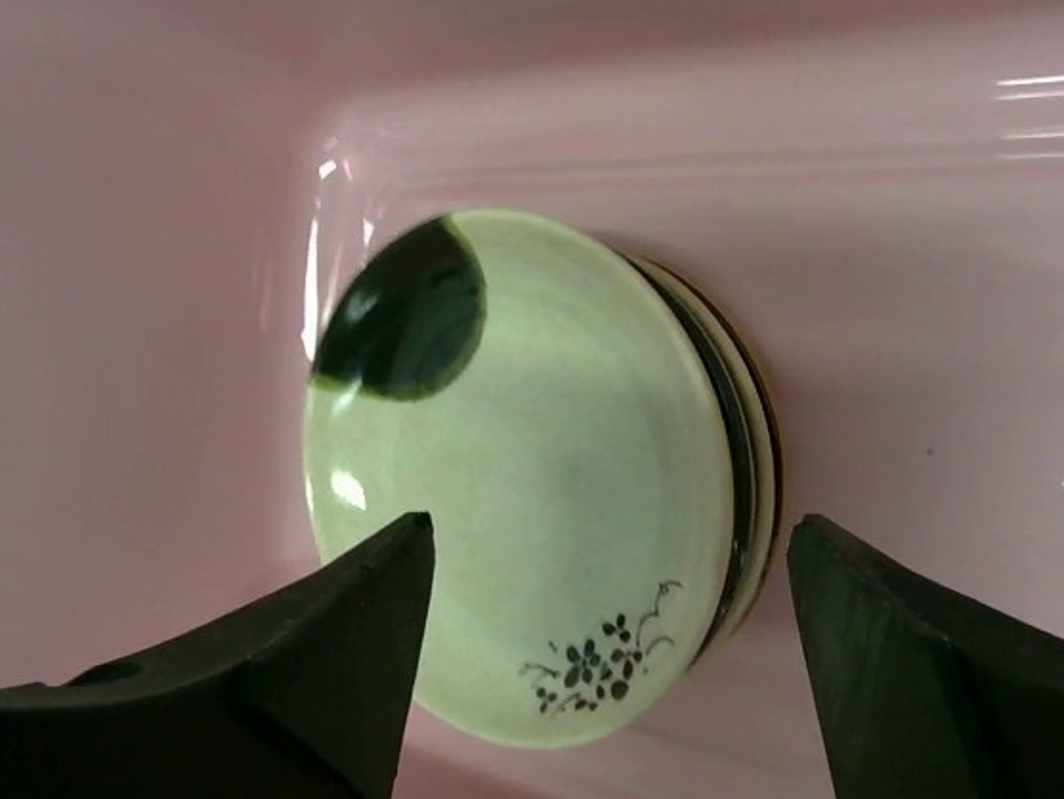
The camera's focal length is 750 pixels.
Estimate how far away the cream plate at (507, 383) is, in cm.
21.6
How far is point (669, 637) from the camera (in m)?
0.19
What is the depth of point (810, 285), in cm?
23.7
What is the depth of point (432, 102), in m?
0.29
